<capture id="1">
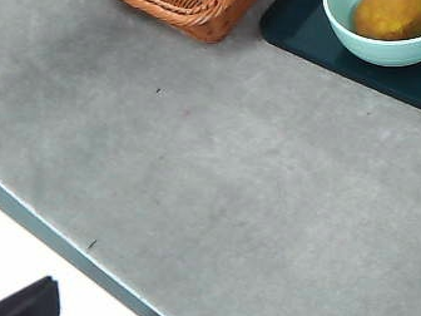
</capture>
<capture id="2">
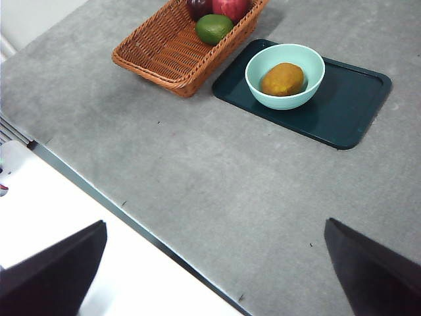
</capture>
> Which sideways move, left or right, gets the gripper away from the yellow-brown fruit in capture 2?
left
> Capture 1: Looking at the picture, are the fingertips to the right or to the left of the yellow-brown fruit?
left
